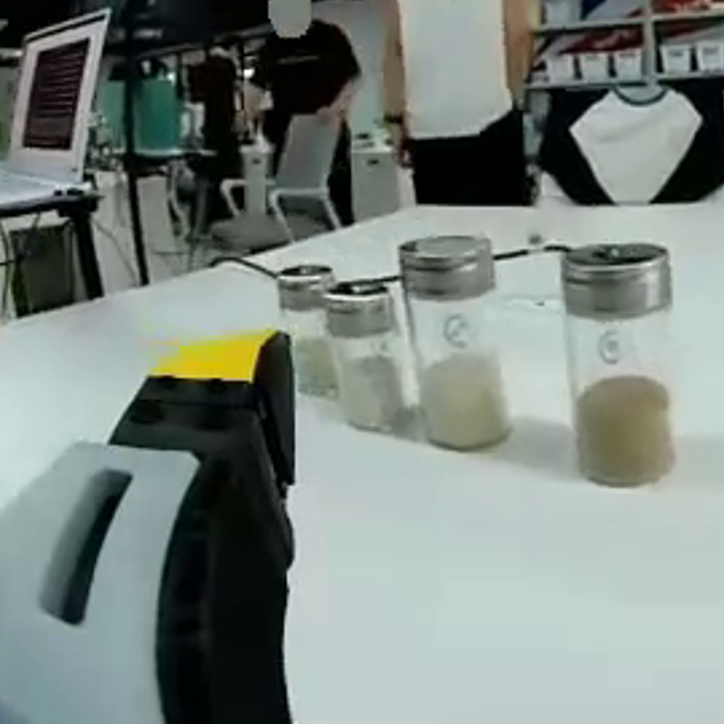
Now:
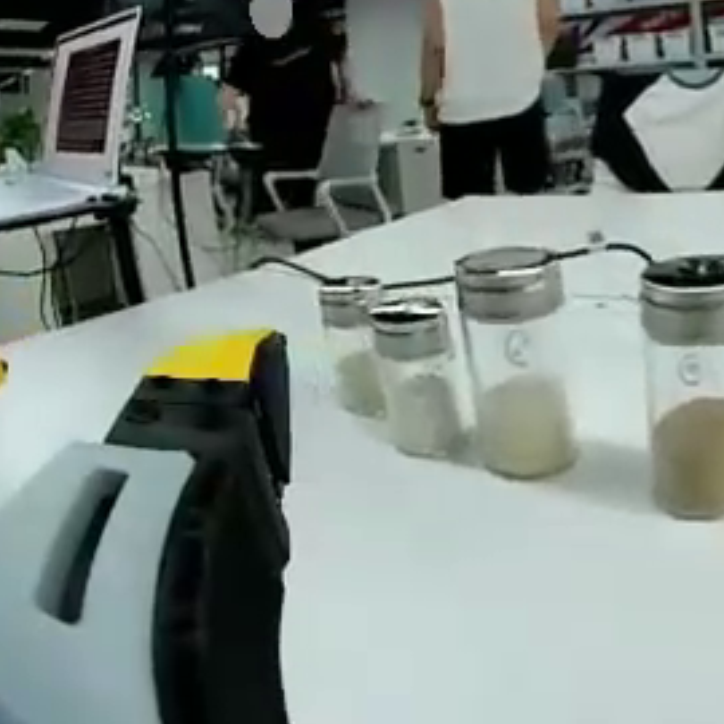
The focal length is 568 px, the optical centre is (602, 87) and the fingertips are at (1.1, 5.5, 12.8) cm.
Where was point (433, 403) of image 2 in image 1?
[379, 382]
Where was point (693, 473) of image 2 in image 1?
[613, 444]
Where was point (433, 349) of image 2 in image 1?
[379, 328]
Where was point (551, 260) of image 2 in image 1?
[488, 251]
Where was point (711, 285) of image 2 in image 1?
[622, 264]
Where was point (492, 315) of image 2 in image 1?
[429, 290]
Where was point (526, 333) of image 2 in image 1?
[464, 317]
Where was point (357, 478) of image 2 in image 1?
[312, 452]
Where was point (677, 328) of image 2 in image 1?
[590, 301]
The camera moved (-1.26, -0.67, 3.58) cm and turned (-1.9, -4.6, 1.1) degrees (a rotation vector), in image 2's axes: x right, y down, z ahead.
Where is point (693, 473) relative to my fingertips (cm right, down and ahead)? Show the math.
In image 1: (613, 444)
Lens distortion: too large to triangulate
Depth ~ 21.0 cm
Right of the camera ~ 4.1 cm
Down from the camera ~ 17.4 cm
Offset = (right, down, depth) - fingertips = (4.1, 17.4, 21.0) - (1.1, 5.5, 12.8) = (3.0, 11.9, 8.2) cm
Between the fingers? no
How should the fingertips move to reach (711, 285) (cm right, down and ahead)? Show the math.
In image 1: (622, 264)
Lens distortion: too large to triangulate
Depth ~ 21.3 cm
Right of the camera ~ 4.3 cm
Down from the camera ~ 7.9 cm
Offset = (right, down, depth) - fingertips = (4.3, 7.9, 21.3) - (1.1, 5.5, 12.8) = (3.2, 2.4, 8.5) cm
Between the fingers? no
